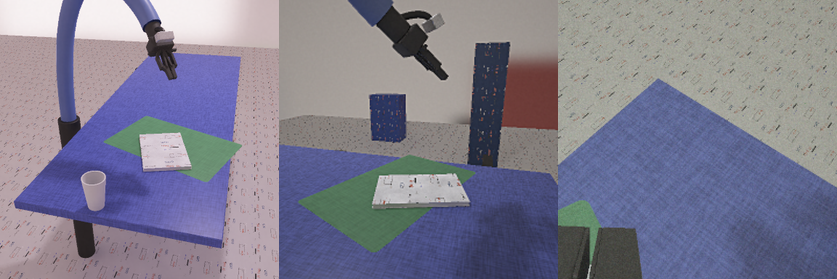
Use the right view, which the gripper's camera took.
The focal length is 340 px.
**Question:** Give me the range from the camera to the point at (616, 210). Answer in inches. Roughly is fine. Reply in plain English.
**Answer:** The point at (616, 210) lies at roughly 16 inches from the camera.

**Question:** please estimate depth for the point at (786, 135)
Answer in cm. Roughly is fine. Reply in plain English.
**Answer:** The point at (786, 135) appears at a camera distance of 151 centimetres.

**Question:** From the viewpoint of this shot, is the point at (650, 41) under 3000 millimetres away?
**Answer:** Yes.

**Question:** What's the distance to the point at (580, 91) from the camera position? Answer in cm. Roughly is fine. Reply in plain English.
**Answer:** The camera is separated from the point at (580, 91) by 146 centimetres.

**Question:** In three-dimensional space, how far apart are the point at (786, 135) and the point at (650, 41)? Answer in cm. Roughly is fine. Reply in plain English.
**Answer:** The straight-line distance between the point at (786, 135) and the point at (650, 41) is 79 centimetres.

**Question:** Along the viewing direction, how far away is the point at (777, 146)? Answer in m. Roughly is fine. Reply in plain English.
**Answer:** The distance between the lens and the point at (777, 146) is 1.47 metres.

